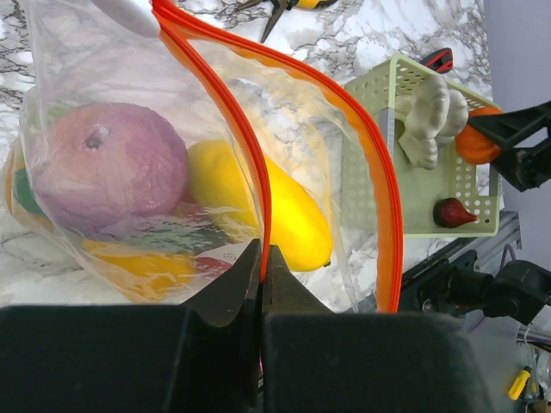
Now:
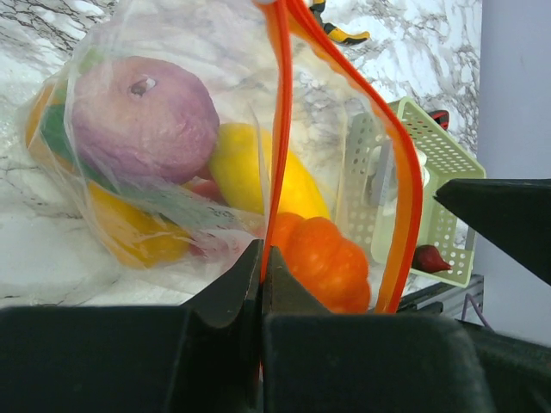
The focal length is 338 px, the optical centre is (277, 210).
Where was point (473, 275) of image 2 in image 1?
[505, 215]
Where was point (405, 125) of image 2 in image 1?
[400, 83]
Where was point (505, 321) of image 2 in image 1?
[547, 254]
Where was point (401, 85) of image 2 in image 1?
[392, 34]
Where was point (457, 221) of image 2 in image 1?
[476, 167]
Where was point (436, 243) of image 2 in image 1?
[458, 194]
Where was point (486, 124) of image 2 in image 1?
[498, 48]
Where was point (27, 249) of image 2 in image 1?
hidden
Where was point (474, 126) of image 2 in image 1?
[484, 54]
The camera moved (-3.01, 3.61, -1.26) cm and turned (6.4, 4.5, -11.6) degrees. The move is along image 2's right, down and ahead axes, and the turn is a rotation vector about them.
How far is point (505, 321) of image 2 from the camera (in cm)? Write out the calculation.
Same point in image 1: (547, 254)
Lens distortion: small
Corrected for the turn = (547, 254) rotated by (-6.4, -4.5, 11.6) degrees = (496, 339)
Shift in y = 339 - 321 = 18 px
Pixels from centre = 339 - 210 = 129 px
Depth = (focal length * move down - pixels from centre * move ahead) / shift = (338 * 3.61 - 129 * (-1.26)) / 18 = (1220.18 - (-162.54)) / 18 = 1382.72 / 18 = 76.8 cm
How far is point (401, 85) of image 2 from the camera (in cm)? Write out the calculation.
Same point in image 1: (392, 34)
Lens distortion: small
Corrected for the turn = (392, 34) rotated by (-6.4, -4.5, 11.6) degrees = (386, 105)
Shift in y = 105 - 85 = 20 px
Pixels from centre = 105 - 210 = -105 px
Depth = (focal length * move down - pixels from centre * move ahead) / shift = (338 * 3.61 - (-105) * (-1.26)) / 20 = (1220.18 - 132.3) / 20 = 1087.88 / 20 = 54.4 cm
